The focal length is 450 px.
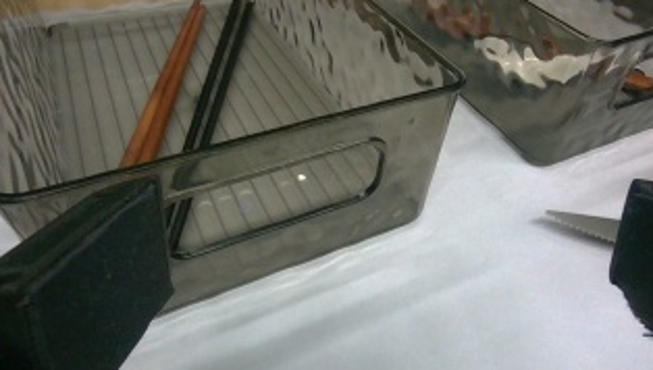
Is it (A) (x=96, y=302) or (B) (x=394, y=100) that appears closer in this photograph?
(A) (x=96, y=302)

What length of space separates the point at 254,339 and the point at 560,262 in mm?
139

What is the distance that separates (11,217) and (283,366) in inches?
3.89

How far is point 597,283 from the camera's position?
19.4 centimetres

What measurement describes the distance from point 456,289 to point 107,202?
6.03 inches

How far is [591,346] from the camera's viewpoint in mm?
174

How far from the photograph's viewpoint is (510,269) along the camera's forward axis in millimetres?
199

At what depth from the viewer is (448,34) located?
28.0 centimetres

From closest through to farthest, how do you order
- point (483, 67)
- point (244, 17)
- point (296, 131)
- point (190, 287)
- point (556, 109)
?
1. point (296, 131)
2. point (190, 287)
3. point (556, 109)
4. point (483, 67)
5. point (244, 17)

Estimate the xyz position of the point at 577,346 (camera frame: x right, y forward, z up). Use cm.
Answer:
(9.9, 17.4, -6.4)

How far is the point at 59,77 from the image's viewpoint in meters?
0.28

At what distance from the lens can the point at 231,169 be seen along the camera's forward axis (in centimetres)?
14.0

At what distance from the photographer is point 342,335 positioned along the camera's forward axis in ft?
0.57

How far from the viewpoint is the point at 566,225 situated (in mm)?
217

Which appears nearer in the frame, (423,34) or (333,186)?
(333,186)

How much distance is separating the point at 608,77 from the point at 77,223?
0.760 ft

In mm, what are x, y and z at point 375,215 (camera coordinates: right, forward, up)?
(21, 195, -13)

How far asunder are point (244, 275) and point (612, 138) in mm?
226

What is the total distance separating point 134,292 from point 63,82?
25.5 centimetres

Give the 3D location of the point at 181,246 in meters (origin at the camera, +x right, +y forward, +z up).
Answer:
(-0.062, 0.200, -0.027)

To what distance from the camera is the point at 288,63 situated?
304mm

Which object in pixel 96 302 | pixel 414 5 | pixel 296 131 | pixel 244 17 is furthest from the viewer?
pixel 244 17

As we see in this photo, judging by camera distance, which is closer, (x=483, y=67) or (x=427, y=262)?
(x=427, y=262)
